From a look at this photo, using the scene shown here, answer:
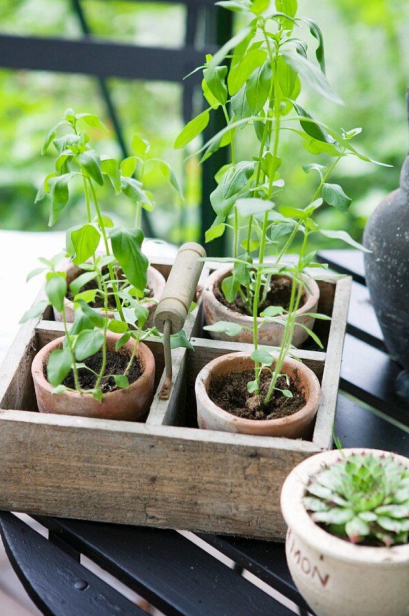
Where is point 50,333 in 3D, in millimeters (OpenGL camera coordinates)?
(-190, -31, -973)

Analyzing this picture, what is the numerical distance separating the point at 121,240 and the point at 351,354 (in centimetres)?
54

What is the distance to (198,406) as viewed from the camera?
871 millimetres

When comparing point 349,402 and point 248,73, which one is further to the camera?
point 349,402

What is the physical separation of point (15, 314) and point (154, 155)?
1237mm

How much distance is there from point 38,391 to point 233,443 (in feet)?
0.75

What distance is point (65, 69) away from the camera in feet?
5.89

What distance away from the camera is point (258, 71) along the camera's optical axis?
2.70 feet

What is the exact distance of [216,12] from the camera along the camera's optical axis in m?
1.94

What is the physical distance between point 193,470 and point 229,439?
2.3 inches

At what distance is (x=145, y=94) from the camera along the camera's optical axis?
2.86m

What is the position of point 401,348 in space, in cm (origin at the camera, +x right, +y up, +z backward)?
(28, -6, -111)

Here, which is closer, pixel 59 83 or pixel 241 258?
pixel 241 258

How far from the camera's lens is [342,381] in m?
1.15

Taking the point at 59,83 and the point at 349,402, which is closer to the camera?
the point at 349,402

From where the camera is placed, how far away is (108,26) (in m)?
2.83

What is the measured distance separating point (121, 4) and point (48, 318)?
211cm

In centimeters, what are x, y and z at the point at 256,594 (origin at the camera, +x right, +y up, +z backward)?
(5, -30, -83)

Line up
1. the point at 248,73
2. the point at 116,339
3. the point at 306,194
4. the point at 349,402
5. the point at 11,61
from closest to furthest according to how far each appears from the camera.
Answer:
the point at 248,73, the point at 116,339, the point at 349,402, the point at 11,61, the point at 306,194

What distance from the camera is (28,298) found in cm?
154

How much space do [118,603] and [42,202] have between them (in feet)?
7.10

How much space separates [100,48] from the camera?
1733 millimetres

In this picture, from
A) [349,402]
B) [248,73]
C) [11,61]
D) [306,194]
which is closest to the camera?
[248,73]
